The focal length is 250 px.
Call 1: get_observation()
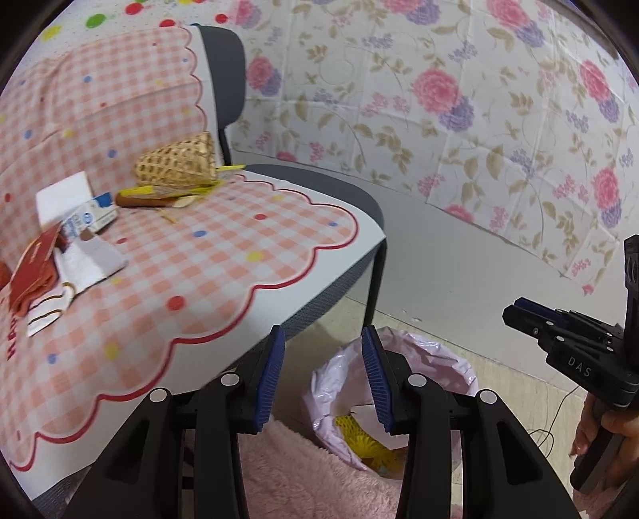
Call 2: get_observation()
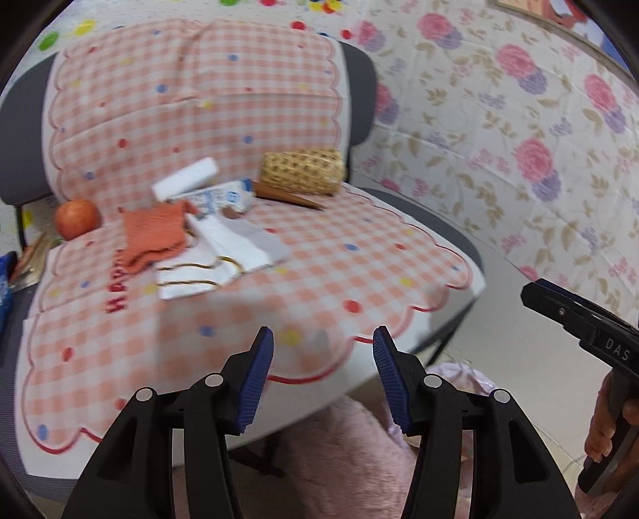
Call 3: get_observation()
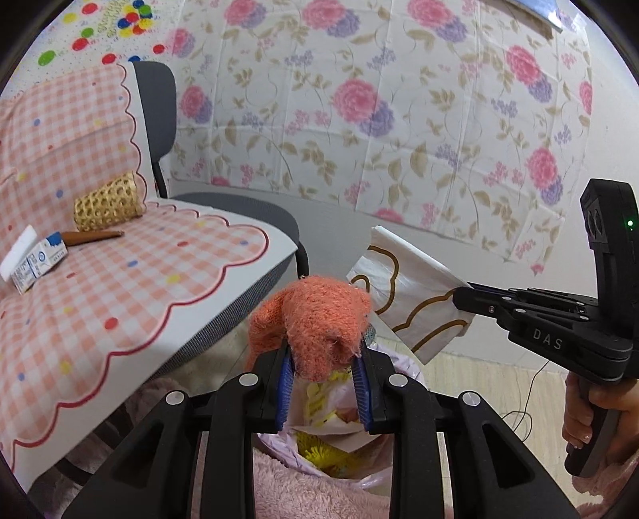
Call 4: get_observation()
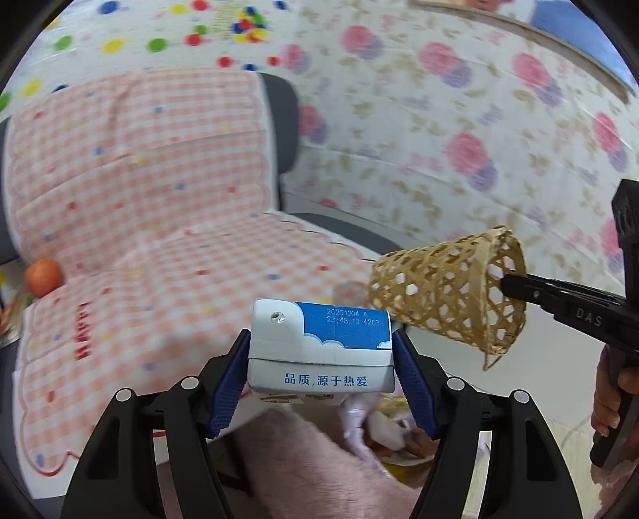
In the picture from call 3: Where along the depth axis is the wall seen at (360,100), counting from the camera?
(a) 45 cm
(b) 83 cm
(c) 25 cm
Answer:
(a) 45 cm
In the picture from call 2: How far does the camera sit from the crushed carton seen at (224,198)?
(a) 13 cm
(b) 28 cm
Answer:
(b) 28 cm
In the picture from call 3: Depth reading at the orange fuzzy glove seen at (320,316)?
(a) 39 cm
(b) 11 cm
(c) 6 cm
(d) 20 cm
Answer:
(b) 11 cm
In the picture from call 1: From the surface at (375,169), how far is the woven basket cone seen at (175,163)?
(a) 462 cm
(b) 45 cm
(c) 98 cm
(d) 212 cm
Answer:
(b) 45 cm
